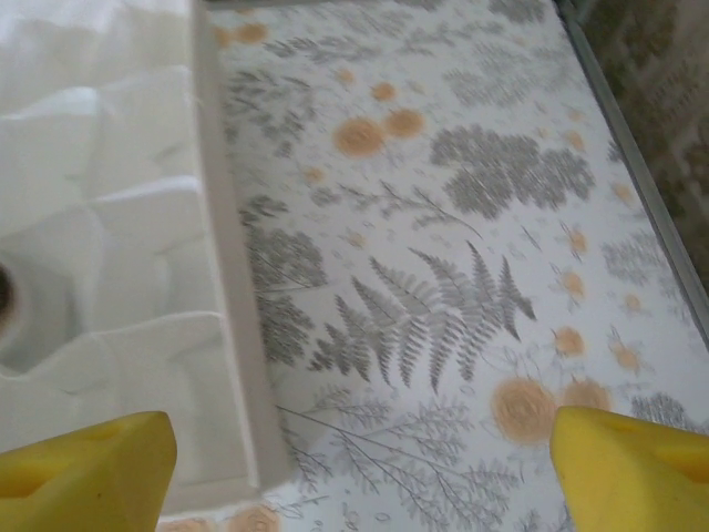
The point at 671,384 and the point at 33,259: which of them is farther from the lens?
Answer:
Looks like the point at 671,384.
What is the distance between the camera and the point at 338,350? In inches, please.
Answer:
Around 11.2 inches.
How much distance separates the camera from the point at 114,28? In inches, please.
Answer:
Roughly 11.3 inches.
How far is the point at 664,481 from where the picture was taken? In inches, please.
Answer:
Its depth is about 2.4 inches.
